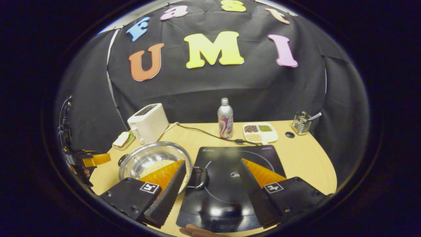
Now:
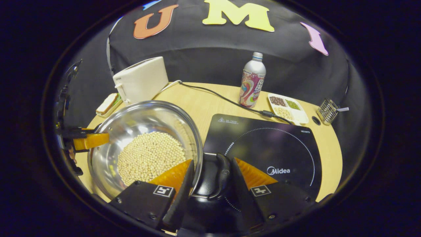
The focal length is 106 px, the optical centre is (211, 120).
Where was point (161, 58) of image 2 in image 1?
[160, 105]
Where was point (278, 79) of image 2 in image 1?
[252, 107]
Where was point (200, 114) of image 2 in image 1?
[193, 148]
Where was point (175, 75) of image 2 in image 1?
[173, 117]
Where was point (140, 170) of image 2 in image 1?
hidden
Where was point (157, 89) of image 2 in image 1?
[161, 130]
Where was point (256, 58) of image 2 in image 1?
[223, 103]
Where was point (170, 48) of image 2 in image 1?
[165, 93]
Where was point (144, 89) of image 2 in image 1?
[153, 131]
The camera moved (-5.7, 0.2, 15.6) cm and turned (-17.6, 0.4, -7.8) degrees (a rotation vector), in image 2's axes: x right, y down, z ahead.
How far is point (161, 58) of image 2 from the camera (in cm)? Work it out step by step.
Same point in image 1: (160, 105)
Lens distortion: too large to triangulate
Estimated depth ~ 33.9 cm
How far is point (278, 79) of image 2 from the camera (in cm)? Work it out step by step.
Same point in image 1: (252, 107)
Lens distortion: too large to triangulate
Estimated depth ~ 44.0 cm
